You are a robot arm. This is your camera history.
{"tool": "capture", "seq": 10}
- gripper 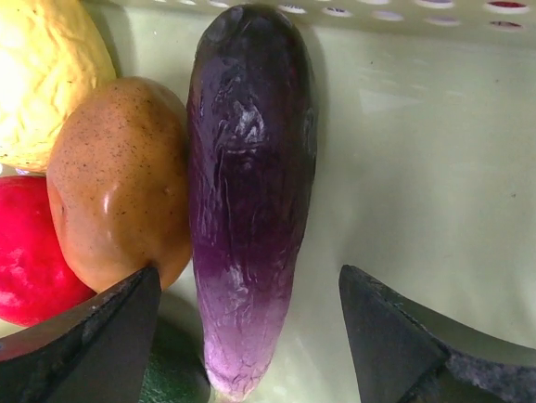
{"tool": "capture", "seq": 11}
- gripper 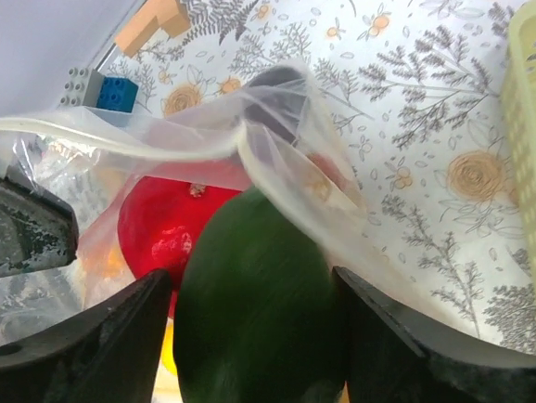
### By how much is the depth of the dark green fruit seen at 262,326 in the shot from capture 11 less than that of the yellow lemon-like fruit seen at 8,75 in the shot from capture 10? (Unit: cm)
3.7 centimeters

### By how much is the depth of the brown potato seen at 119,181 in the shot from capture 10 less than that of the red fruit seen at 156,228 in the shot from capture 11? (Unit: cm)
2.4 centimeters

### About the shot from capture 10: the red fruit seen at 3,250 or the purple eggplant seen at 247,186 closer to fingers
the purple eggplant

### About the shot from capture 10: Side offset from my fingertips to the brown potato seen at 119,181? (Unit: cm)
4.2 centimeters to the left

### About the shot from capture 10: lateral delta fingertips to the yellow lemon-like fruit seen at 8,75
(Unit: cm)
8.7 centimeters to the left

